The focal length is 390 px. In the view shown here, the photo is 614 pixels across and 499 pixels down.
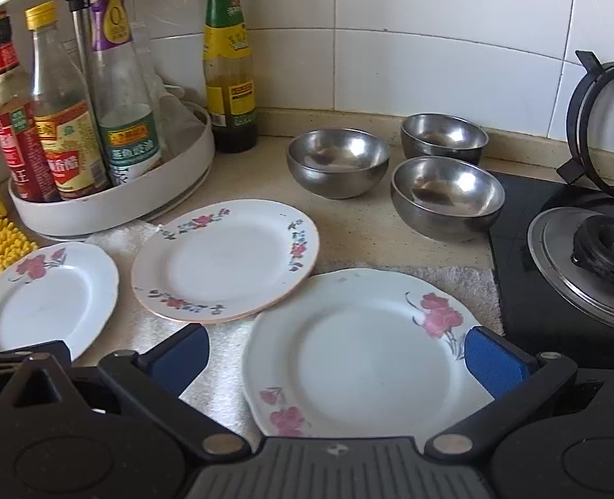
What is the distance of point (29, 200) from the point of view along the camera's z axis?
14.52 inches

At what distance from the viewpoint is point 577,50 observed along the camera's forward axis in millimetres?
398

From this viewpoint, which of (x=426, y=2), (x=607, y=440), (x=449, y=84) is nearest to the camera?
(x=607, y=440)

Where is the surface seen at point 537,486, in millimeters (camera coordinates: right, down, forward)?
(32, 35, 42)

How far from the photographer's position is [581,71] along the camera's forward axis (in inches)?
16.38

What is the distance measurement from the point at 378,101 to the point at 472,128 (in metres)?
0.142

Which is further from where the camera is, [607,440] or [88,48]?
[88,48]

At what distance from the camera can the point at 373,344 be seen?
0.279 meters

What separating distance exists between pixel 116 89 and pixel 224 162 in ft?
0.710

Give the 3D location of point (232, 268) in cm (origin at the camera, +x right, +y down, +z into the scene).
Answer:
(-6.7, 1.8, 34.8)

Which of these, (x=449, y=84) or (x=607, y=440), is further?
(x=449, y=84)

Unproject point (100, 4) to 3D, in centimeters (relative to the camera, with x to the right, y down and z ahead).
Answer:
(-19.7, -22.1, 27.3)

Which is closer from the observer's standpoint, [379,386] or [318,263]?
[379,386]

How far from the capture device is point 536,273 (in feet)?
1.100

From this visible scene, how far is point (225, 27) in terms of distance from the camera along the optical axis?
434mm

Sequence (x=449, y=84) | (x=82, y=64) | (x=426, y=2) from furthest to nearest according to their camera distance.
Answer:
(x=449, y=84), (x=426, y=2), (x=82, y=64)

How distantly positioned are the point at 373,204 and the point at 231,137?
0.232 m

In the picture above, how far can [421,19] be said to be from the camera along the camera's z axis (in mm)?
443

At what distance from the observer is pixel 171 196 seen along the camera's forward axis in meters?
0.429

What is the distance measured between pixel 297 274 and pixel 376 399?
0.118m

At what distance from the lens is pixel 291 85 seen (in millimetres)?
550

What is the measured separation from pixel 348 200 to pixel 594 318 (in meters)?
0.295

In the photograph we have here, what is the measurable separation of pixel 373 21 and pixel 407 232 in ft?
0.976
